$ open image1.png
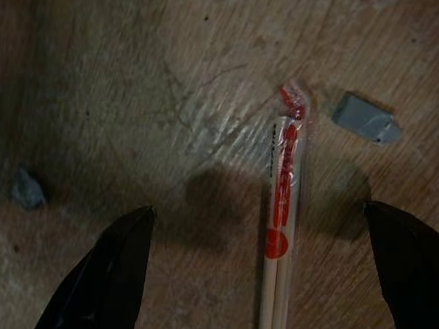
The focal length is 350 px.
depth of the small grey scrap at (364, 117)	10.1 cm
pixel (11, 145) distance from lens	12.8 cm
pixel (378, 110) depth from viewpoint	9.8 cm
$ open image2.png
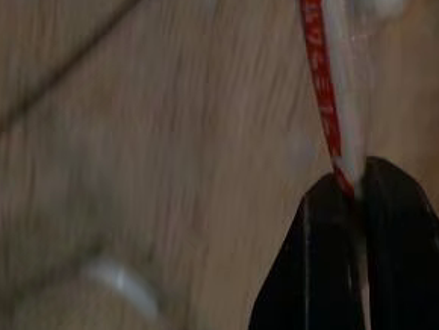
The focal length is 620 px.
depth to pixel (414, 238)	7.8 cm
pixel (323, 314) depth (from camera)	7.2 cm
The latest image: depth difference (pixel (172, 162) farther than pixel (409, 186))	19.1 cm
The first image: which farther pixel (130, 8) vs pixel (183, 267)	pixel (183, 267)
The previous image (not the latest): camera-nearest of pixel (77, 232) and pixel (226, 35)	pixel (226, 35)
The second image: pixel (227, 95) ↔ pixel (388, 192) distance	19.5 cm
